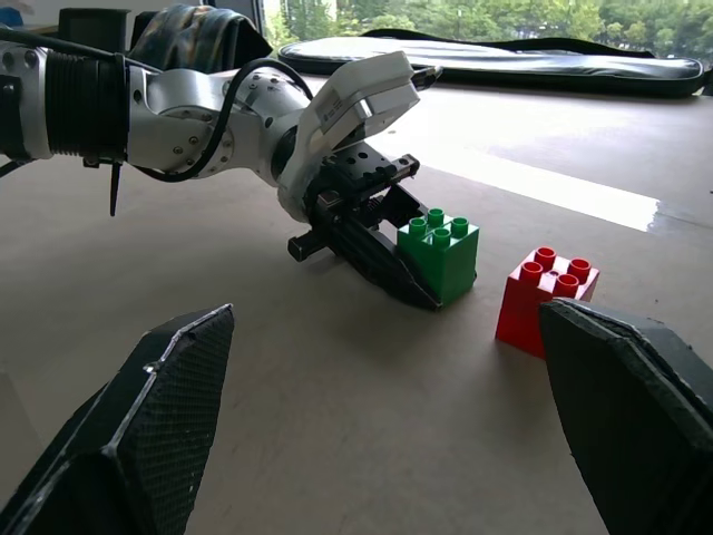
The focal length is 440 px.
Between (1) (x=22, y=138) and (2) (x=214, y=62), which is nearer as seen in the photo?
(1) (x=22, y=138)

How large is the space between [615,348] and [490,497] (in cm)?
11.0

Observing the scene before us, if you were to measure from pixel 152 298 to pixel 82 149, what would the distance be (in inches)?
3.80

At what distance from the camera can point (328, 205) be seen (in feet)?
0.81

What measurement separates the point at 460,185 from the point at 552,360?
287mm

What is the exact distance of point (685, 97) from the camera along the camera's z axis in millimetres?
571

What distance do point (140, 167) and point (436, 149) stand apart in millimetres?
272

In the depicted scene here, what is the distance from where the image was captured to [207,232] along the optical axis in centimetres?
32.5

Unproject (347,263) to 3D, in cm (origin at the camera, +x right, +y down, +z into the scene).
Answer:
(-0.1, -0.2, 28.3)

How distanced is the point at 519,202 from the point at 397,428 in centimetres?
22.3

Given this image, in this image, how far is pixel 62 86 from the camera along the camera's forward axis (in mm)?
242

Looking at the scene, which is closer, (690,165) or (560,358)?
(560,358)

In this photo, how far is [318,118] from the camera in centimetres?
22.0

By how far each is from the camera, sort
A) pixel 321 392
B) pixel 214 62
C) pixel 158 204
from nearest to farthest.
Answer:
1. pixel 321 392
2. pixel 158 204
3. pixel 214 62

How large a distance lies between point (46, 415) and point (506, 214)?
299mm

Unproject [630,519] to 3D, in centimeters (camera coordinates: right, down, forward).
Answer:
(4.4, 3.9, 6.8)

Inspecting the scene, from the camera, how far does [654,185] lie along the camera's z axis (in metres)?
0.36

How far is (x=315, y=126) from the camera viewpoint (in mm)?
224

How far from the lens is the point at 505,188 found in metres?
0.35

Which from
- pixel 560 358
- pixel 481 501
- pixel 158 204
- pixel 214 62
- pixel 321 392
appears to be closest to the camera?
pixel 560 358

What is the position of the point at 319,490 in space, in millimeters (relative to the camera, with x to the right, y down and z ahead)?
(-11, 82, 162)

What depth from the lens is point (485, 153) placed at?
423 mm

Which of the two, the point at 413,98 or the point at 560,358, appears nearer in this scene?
the point at 560,358
